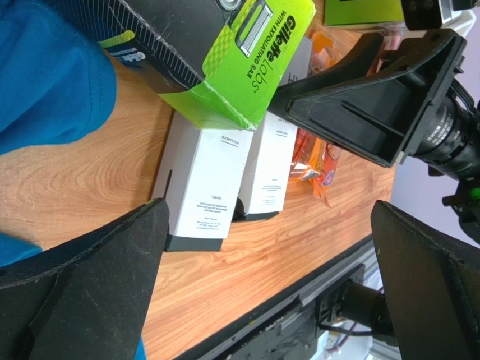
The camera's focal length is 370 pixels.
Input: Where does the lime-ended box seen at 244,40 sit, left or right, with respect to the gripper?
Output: left
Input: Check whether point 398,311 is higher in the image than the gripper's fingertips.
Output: no
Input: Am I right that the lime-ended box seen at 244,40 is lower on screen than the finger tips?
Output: no
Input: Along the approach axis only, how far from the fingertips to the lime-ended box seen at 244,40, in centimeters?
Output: 9.4
